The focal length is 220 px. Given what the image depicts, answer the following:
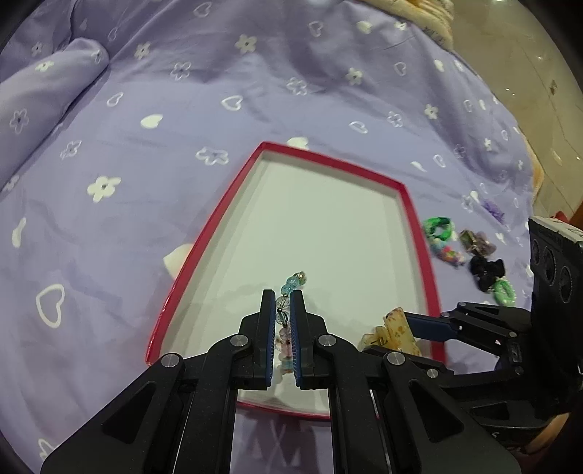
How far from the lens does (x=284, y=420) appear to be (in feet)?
0.37

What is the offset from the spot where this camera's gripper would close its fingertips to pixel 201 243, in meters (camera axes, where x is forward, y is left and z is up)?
(0.037, 0.062, 0.032)

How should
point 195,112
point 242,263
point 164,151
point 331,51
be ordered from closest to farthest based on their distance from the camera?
point 242,263 → point 164,151 → point 195,112 → point 331,51

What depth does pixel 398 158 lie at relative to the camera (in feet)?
1.19

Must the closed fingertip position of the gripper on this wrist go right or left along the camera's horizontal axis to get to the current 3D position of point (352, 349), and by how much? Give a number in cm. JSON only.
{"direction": "right", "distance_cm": 2.6}

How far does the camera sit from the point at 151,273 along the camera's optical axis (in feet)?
0.52

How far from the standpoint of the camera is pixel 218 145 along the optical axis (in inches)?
10.96

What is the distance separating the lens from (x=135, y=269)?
156mm

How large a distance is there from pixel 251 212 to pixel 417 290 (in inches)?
7.52

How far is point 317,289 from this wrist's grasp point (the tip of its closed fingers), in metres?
0.07

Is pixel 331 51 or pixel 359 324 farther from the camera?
pixel 331 51

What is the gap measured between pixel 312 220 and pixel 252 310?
11.8cm

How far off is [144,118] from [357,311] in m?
0.40

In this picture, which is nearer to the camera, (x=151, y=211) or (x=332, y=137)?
(x=151, y=211)

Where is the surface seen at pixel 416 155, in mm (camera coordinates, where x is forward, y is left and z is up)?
(392, -288, 179)

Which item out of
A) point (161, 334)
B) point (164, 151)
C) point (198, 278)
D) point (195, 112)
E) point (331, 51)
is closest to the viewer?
point (161, 334)

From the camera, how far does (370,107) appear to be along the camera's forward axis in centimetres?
41.3

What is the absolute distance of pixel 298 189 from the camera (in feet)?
0.88

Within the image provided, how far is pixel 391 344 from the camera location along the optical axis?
122 mm

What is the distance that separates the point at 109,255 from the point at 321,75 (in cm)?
47.6

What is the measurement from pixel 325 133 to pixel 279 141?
0.290 ft

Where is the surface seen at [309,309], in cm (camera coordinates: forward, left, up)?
(17.4, -2.3, -5.6)

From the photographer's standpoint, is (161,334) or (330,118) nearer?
(161,334)

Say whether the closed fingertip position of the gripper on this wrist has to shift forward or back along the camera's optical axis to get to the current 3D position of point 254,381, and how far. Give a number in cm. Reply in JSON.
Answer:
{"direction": "back", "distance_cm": 6.5}

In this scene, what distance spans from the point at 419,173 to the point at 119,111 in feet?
1.85

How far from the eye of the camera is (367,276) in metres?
0.20

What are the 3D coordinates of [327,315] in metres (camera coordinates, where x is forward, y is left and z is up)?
(0.172, -0.037, -0.061)
